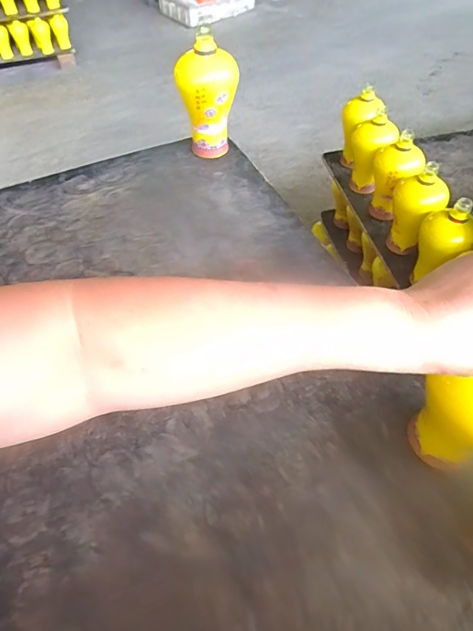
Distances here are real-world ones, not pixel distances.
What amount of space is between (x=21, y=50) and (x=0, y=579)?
256.1 centimetres

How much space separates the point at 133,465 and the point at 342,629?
0.841ft

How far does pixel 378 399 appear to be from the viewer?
1.680 feet

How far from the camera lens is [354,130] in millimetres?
1032

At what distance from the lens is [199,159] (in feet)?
2.67

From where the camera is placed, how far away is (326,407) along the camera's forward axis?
0.51 metres

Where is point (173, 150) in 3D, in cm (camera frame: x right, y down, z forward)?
(-12.5, -32.9, 83.6)

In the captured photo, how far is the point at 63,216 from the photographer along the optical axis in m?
0.72

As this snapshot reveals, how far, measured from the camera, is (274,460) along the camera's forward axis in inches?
18.40

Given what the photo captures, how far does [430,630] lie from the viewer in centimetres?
37.1

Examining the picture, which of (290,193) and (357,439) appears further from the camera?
(290,193)

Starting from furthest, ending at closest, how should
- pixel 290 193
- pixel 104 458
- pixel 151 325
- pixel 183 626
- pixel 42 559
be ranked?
pixel 290 193
pixel 104 458
pixel 42 559
pixel 183 626
pixel 151 325

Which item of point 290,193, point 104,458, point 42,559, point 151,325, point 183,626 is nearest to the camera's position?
point 151,325

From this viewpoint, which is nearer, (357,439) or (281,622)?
(281,622)

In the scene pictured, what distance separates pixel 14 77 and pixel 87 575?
2612 millimetres

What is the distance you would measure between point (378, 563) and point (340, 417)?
0.15 m

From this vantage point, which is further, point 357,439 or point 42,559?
point 357,439

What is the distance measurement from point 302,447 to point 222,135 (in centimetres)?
59.1

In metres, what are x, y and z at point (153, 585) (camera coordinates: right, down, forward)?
(-0.079, 0.256, 0.397)

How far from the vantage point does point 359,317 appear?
0.27 m

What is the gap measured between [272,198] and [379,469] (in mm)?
484

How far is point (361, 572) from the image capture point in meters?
0.39

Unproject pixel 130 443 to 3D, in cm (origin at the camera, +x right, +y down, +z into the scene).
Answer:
(-12.3, 14.9, 48.5)
